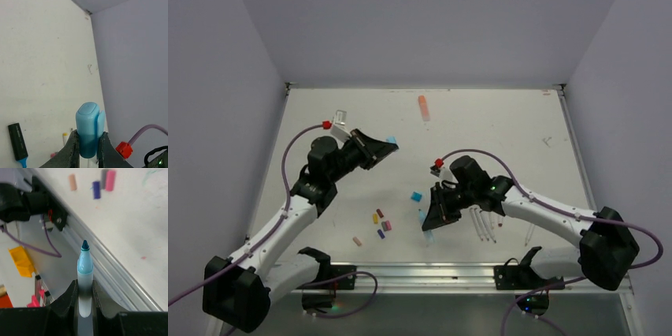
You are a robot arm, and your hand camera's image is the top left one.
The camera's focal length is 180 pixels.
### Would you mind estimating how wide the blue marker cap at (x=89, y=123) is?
Around 0.8 inches.

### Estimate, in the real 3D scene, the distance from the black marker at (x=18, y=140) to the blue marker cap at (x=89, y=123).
Around 11.4 inches.

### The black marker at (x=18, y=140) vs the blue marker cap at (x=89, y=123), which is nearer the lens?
The blue marker cap.

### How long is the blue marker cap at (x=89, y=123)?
Around 1.8 inches.

